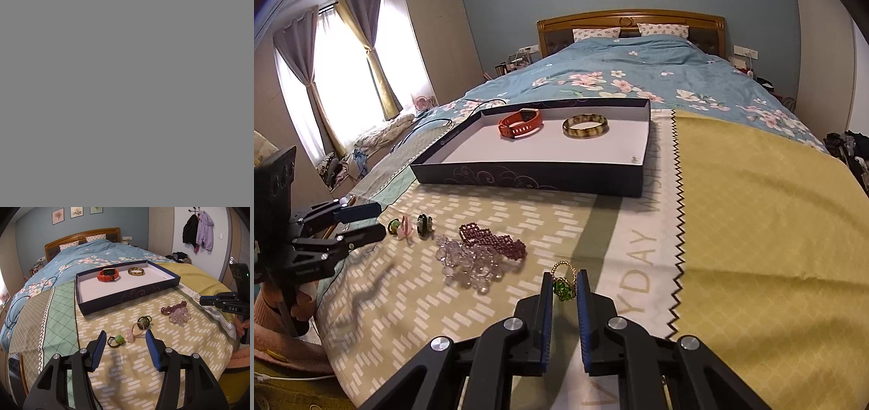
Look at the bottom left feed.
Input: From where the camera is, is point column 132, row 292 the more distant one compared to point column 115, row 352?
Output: Yes
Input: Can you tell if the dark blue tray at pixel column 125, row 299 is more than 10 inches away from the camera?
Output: No
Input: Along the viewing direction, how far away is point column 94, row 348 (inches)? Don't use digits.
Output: Three inches
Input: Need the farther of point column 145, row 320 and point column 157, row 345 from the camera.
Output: Point column 145, row 320
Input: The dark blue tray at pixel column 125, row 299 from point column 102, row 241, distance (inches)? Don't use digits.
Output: Seventy-five inches
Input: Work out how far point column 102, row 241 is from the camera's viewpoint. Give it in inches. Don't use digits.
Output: Sixty inches
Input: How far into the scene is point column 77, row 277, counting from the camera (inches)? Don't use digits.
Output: Eleven inches
